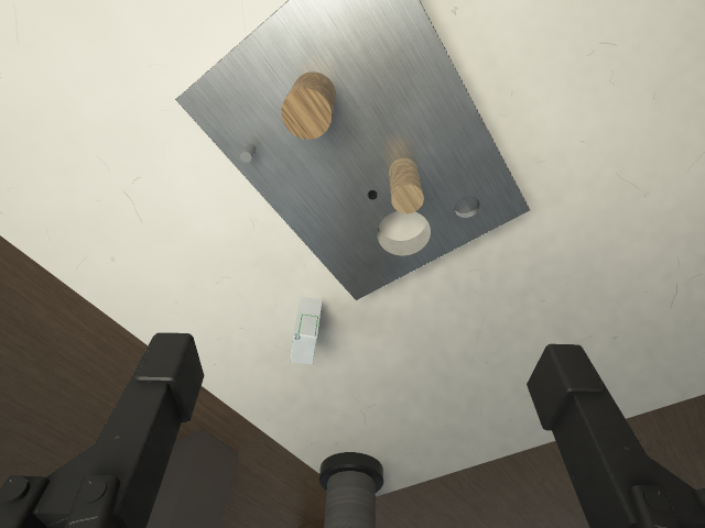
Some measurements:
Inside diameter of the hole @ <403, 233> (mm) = 44
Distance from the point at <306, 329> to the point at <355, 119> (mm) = 191
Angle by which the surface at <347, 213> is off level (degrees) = 0
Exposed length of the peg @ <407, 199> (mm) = 46
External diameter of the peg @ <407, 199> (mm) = 22
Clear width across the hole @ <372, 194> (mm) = 8
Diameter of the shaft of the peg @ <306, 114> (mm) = 30
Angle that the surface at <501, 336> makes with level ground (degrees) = 0
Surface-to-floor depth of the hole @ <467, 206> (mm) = 7
